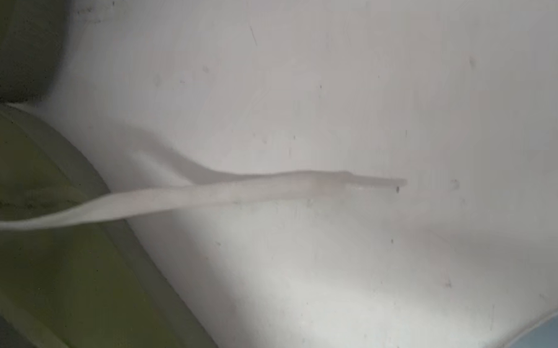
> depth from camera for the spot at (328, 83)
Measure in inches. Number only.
6.7
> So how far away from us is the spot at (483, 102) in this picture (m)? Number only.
0.149
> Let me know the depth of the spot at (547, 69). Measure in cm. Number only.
14.3
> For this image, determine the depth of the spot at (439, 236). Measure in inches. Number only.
5.9
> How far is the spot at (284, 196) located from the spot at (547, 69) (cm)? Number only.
9.6
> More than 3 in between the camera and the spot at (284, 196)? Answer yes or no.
yes
